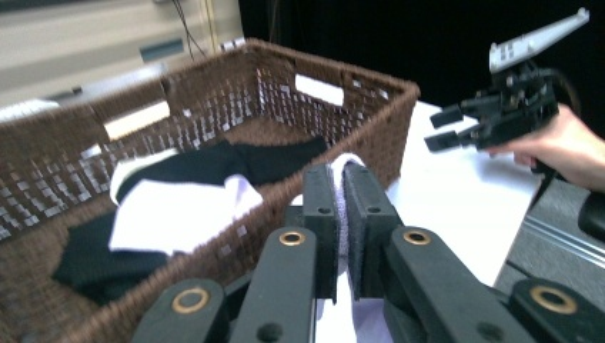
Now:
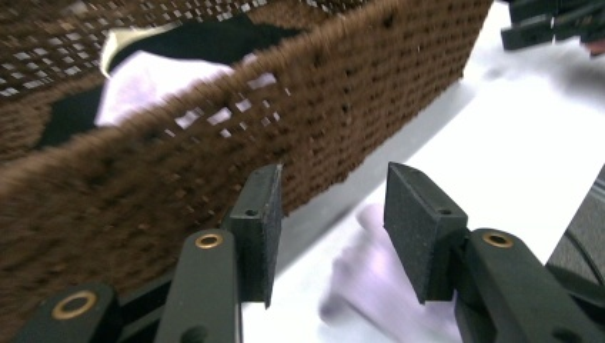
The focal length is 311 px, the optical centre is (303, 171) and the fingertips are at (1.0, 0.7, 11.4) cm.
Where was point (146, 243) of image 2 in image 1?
out of view
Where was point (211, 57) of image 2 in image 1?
[201, 179]
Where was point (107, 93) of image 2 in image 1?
[117, 219]
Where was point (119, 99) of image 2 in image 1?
[128, 223]
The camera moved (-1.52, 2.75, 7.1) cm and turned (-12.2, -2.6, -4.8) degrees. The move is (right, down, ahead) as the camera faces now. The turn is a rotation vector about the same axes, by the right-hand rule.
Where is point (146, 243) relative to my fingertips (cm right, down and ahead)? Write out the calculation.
Match in image 1: out of view, so can't triangulate
Depth ≈ 12.7 cm
Right of the camera = (x − centre x) × depth / focal length = (146 − 303) × 12.7 / 311 = -6.4 cm
Down from the camera = (y − centre y) × depth / focal length = (243 − 171) × 12.7 / 311 = 2.9 cm
From the fingertips = (right, down, depth) − fingertips = (-6.4, 2.9, 12.7) − (1.0, 0.7, 11.4) = (-7.4, 2.2, 1.3) cm
Would closing now pinch that exact spot? no
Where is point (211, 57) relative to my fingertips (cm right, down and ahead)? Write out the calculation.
Match in image 1: (201, 179)
Lens distortion: small
Corrected for the turn = (201, 179) rotated by (12.2, 2.6, 4.8) degrees = (217, 104)
Parallax in y = 104 − 57 = 47 px
Pixels from centre = 104 − 171 = -67 px
Depth = (focal length × move down − pixels from centre × move ahead) / parallax = (311 × 2.75 − (-67) × 7.1) / 47 = (855.25 − (-475.7)) / 47 = 1330.95 / 47 = 28.3 cm
Right of the camera = (x − centre x) × depth / focal length = (211 − 303) × 28.3 / 311 = -8.4 cm
Down from the camera = (y − centre y) × depth / focal length = (57 − 171) × 28.3 / 311 = -10.4 cm
From the fingertips = (right, down, depth) − fingertips = (-8.4, -10.4, 28.3) − (1.0, 0.7, 11.4) = (-9.4, -11.1, 16.9) cm
Would closing now pinch that exact spot? no
